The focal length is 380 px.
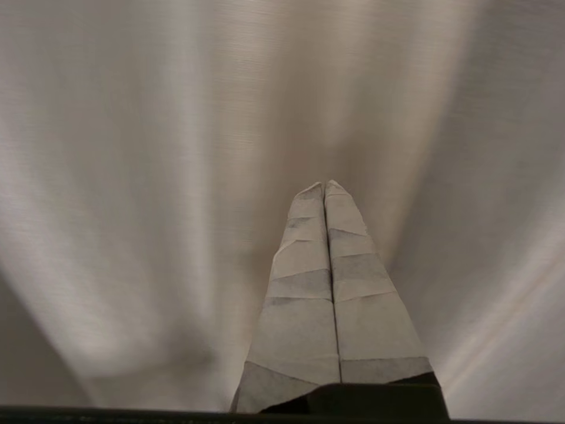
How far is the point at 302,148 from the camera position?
0.482 feet

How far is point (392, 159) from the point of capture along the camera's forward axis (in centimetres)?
15.0

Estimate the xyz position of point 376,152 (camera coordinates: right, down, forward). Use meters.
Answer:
(0.037, -0.023, 0.149)

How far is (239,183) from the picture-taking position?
156 millimetres

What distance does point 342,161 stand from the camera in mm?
151

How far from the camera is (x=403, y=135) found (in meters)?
0.144

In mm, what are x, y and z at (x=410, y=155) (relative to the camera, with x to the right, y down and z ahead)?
(51, -23, 150)

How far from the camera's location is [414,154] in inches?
5.88

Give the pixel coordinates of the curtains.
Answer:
[89, 176]

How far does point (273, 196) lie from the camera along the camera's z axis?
16.0 centimetres

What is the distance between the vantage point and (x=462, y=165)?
0.501ft
